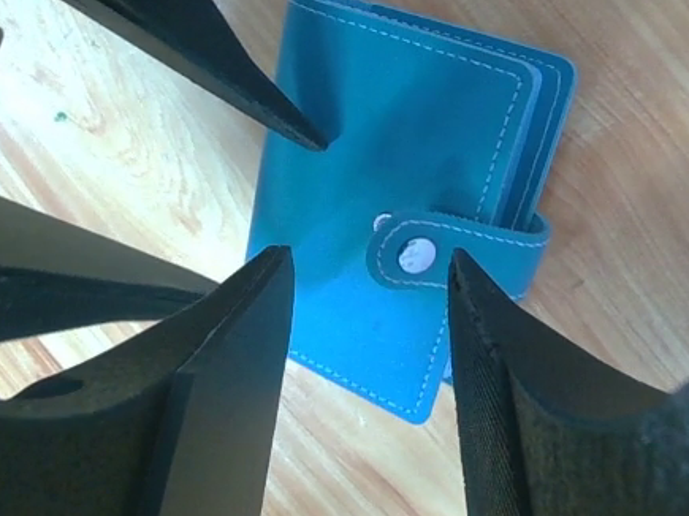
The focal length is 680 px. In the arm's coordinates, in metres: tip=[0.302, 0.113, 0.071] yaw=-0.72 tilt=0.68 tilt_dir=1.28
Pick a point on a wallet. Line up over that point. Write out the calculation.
Wallet: at (437, 102)
Going straight down, the gripper lands at: (391, 236)
Offset right in the picture ≈ 0.008 m
Offset up in the picture ≈ 0.031 m
Picture right, in the arm's axes = (cos(yaw), sin(yaw)) = (cos(-0.72), sin(-0.72)) = (0.752, -0.659)
Picture up, in the arm's axes = (-sin(yaw), cos(yaw)) = (0.659, 0.752)
Move = offset right * picture right + offset up * picture up = 0.008 * (0.752, -0.659) + 0.031 * (0.659, 0.752) = (0.026, 0.018) m
Target = tip + move = (0.302, 0.113) + (0.026, 0.018) = (0.328, 0.131) m
Distance to move = sqrt(0.026^2 + 0.018^2) = 0.032 m
Lined up already (within 0.02 m)? 0.032 >= 0.02, so no
